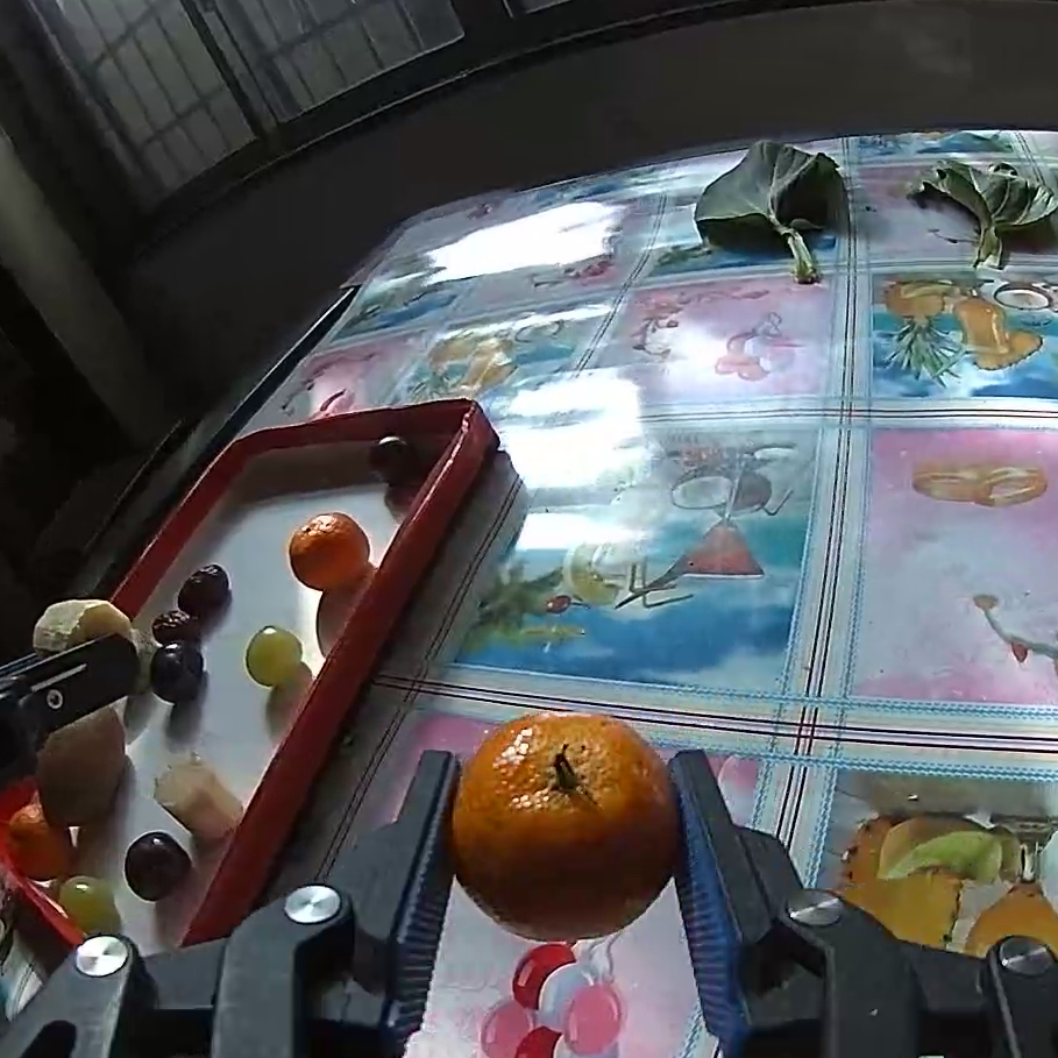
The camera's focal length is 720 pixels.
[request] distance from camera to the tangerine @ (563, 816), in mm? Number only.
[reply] 98
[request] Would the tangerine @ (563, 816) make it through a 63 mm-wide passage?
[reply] yes
